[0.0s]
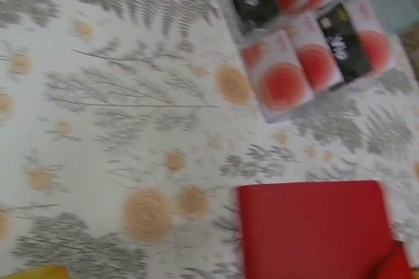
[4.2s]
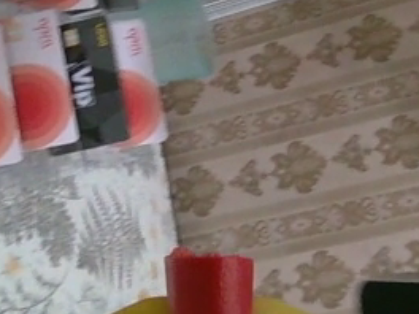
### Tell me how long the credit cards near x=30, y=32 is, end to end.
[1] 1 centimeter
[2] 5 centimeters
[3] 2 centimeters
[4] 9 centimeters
4

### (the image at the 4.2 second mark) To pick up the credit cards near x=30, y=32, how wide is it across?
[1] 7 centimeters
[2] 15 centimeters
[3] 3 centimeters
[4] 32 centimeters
3

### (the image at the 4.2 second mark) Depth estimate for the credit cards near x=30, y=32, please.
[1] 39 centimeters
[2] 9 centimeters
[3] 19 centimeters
1

